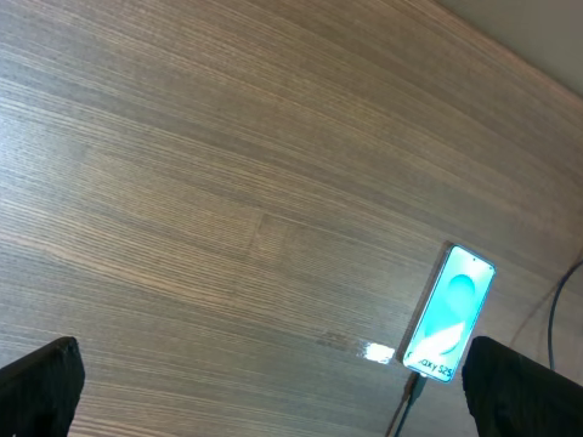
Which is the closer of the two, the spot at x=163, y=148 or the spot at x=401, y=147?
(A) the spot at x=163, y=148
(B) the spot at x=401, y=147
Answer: A
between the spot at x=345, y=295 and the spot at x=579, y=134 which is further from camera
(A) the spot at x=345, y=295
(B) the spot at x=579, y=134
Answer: B
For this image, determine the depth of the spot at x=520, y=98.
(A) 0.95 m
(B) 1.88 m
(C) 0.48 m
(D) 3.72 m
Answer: C
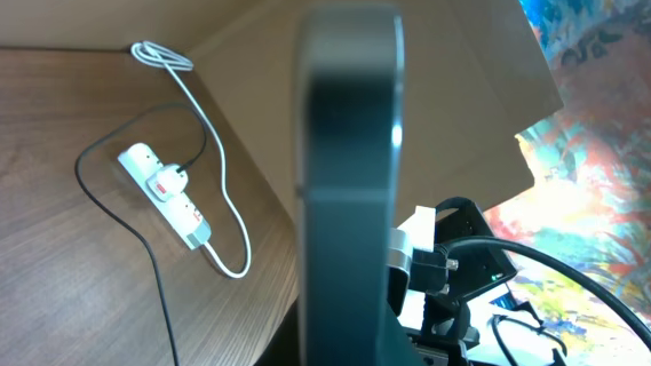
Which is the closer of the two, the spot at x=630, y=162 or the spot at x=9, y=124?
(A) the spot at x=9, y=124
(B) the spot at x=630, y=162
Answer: A
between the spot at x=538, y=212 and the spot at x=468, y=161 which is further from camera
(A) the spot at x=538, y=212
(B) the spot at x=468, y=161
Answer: A
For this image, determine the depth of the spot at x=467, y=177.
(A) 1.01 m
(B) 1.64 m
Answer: A
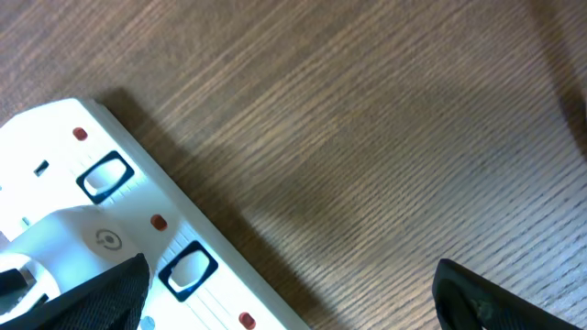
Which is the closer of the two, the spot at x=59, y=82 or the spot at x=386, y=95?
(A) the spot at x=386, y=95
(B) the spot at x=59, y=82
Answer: A
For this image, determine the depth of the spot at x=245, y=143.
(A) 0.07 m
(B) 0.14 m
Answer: B
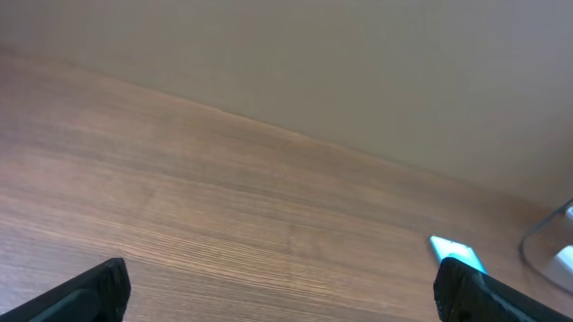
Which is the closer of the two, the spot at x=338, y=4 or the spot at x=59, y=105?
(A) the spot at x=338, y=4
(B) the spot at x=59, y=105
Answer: B
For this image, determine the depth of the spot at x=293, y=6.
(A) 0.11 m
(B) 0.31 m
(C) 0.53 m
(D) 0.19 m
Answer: C
